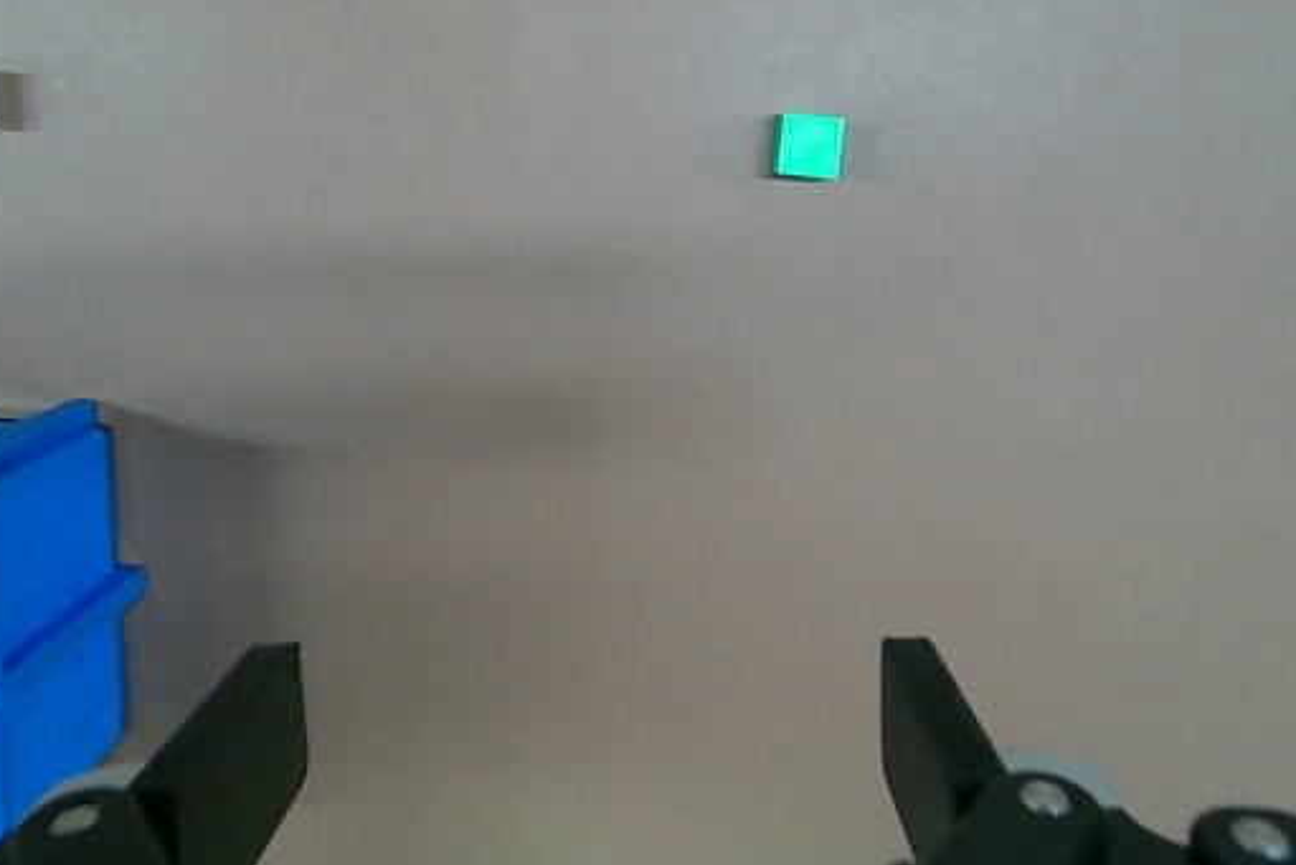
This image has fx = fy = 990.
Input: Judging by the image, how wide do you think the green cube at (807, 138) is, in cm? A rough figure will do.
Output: Somewhere near 4 cm.
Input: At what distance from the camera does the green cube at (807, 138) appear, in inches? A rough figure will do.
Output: Roughly 22 in from the viewpoint.
